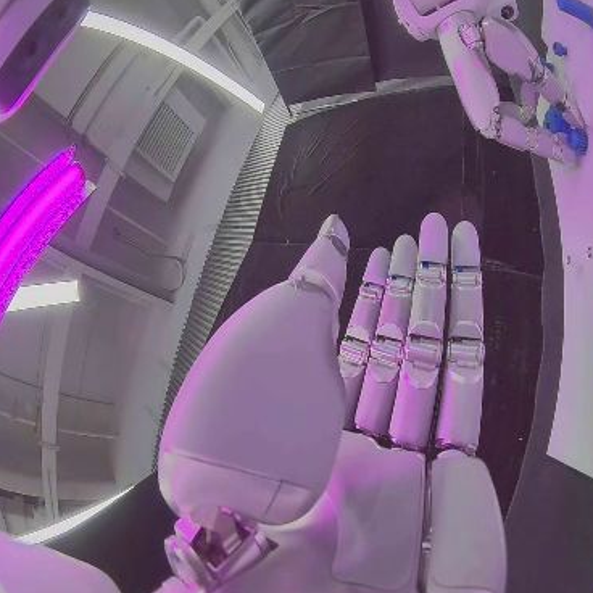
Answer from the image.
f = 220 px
Q1. Depth-wise, which is further back, the point at [363, 124] or the point at [290, 168]? Answer in a sentence.
A1. The point at [290, 168] is more distant.

Q2. Depth-wise, which is further back, the point at [166, 226] or the point at [228, 274]? Answer in a sentence.
A2. The point at [166, 226] is more distant.

Q3. Depth-wise, which is further back, the point at [265, 277] or the point at [131, 171]? Answer in a sentence.
A3. The point at [131, 171] is more distant.

Q4. What's the distance to the point at [252, 165] from the camera position? Tell me briefly.
A4. 1.46m.

Q5. What's the length of the vector from the point at [265, 277] to the point at [228, 274]? Tell me briefly.
A5. approx 0.34m

